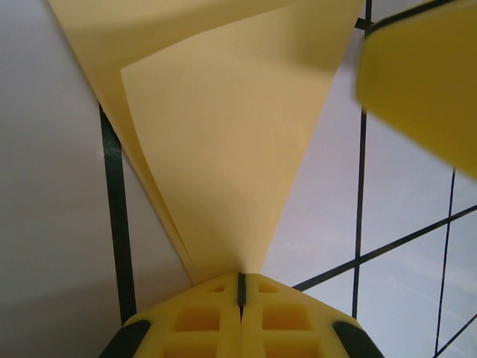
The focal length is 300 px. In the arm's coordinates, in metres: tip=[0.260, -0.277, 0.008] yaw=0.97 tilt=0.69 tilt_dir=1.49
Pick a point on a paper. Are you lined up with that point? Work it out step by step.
Paper: pixel (216, 149)
Where the gripper would land if lowered straight down: (236, 284)
Error right in the picture: about -0.007 m
Error up in the picture: about 0.044 m
Picture right, in the arm's axes = (cos(yaw), sin(yaw)) = (cos(0.97), sin(0.97)) = (0.565, 0.825)
Picture up, in the arm's axes = (-sin(yaw), cos(yaw)) = (-0.825, 0.565)
Move = error right * picture right + error up * picture up = -0.007 * (0.565, 0.825) + 0.044 * (-0.825, 0.565) = (-0.040, 0.019) m
Goal = tip + move = (0.260, -0.277) + (-0.040, 0.019) = (0.220, -0.258) m
Length of the move = sqrt((-0.040)^2 + 0.019^2) = 0.044 m
Lined up (within 0.02 m)? 0.044 >= 0.02, so no
